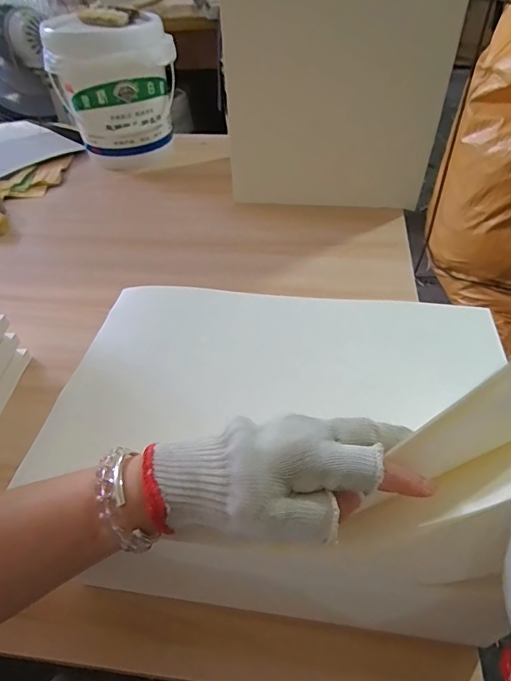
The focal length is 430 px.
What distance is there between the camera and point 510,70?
1.37m

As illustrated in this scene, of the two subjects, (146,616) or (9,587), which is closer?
(9,587)

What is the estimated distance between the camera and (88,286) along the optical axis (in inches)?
30.69

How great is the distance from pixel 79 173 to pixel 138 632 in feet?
3.20

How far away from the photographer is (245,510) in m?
0.22

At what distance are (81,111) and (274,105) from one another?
0.44 meters

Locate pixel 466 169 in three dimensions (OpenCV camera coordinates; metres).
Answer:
(0.719, -0.569, 1.526)

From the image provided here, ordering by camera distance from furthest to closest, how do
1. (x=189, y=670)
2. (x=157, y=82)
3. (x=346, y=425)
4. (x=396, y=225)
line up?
(x=157, y=82) > (x=396, y=225) > (x=189, y=670) > (x=346, y=425)

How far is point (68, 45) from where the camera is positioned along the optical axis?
90.5cm

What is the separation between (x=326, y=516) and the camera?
0.22 metres

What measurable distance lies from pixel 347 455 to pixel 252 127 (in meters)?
0.76

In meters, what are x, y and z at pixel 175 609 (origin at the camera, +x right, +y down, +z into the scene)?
(-0.078, 0.265, 0.387)

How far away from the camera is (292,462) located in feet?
0.73

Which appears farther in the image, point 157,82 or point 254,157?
point 157,82

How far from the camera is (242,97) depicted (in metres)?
0.81

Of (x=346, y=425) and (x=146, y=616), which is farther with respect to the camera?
(x=146, y=616)

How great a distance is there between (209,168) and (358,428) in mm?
1031

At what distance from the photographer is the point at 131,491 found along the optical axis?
0.23m

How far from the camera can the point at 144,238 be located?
85.4 centimetres

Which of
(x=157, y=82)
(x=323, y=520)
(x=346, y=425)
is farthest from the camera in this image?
(x=157, y=82)

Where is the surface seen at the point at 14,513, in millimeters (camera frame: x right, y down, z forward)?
(-141, 102, 239)

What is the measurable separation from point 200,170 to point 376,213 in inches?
19.30

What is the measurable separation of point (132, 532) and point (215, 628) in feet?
0.73
